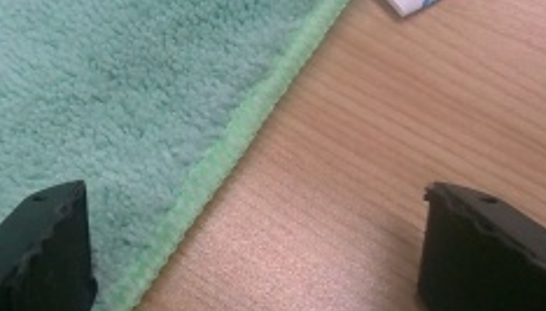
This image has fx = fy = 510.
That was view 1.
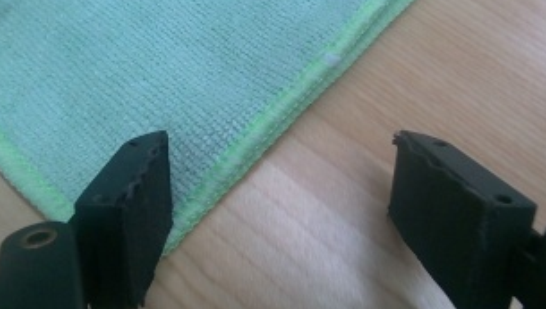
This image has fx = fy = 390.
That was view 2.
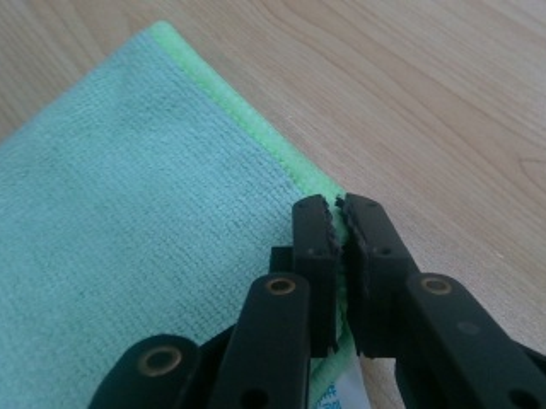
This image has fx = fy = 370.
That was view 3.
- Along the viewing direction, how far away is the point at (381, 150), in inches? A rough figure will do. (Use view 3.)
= 5
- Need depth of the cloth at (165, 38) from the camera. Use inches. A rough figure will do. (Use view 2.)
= 5
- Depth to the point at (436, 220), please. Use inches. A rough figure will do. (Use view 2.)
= 3
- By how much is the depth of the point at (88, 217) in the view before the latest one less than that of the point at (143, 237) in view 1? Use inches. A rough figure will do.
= 1
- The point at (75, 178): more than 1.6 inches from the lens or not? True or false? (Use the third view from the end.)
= true
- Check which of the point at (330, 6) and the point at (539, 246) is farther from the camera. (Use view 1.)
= point at (330, 6)
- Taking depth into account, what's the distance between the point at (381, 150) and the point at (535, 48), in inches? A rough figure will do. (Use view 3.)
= 3
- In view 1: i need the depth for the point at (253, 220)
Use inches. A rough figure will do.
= 4
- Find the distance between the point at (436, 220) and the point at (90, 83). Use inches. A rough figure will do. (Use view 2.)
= 4
